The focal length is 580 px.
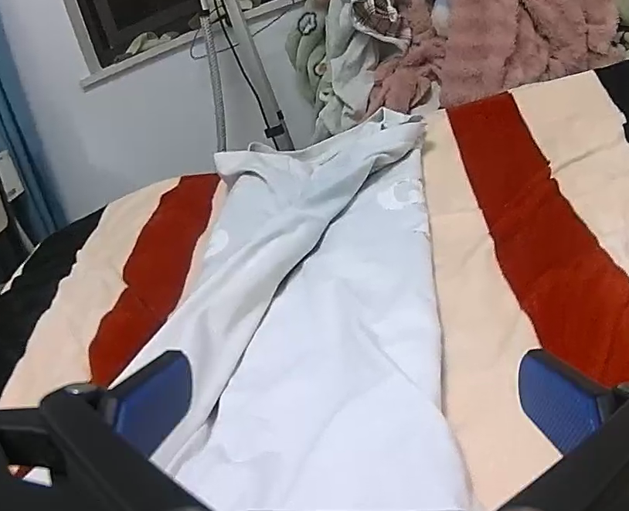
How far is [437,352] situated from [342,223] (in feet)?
0.753

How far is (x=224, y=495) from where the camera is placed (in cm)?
29.6

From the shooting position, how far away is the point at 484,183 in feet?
1.786

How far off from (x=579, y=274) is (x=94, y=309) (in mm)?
457

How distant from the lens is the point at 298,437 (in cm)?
31.8

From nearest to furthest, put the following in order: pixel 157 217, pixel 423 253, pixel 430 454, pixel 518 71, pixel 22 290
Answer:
1. pixel 430 454
2. pixel 423 253
3. pixel 22 290
4. pixel 157 217
5. pixel 518 71

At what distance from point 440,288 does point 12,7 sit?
2002mm

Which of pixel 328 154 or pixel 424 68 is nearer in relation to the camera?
pixel 328 154

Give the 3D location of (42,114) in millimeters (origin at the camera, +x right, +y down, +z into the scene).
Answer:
(-1013, -503, 1913)

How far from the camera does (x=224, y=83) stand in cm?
167.4

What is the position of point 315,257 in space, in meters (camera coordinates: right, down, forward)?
(0.001, 0.002, 0.507)

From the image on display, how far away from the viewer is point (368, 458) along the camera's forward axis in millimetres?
280

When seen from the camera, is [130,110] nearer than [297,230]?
No

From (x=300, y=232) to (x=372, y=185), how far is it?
110mm

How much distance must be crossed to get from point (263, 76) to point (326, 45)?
193mm

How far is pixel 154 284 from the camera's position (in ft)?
1.912

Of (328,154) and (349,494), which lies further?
(328,154)

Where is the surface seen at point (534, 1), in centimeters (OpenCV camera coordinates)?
(47.1, -54.9, 109.0)

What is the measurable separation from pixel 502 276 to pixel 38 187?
194.3cm

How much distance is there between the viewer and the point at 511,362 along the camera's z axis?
327 millimetres

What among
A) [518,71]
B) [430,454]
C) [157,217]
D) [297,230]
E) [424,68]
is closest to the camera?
[430,454]

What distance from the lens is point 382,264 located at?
1.471 feet

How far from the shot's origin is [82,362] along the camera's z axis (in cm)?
48.7
